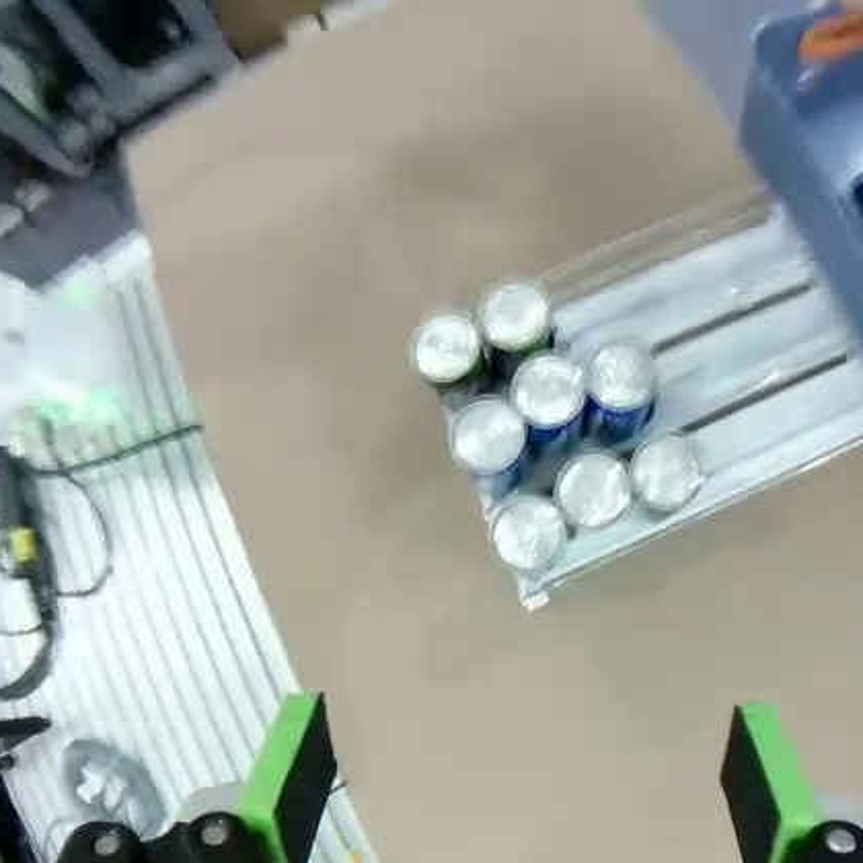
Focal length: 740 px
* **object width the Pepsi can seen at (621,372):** 4.7 cm
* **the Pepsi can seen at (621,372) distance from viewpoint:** 50.1 cm
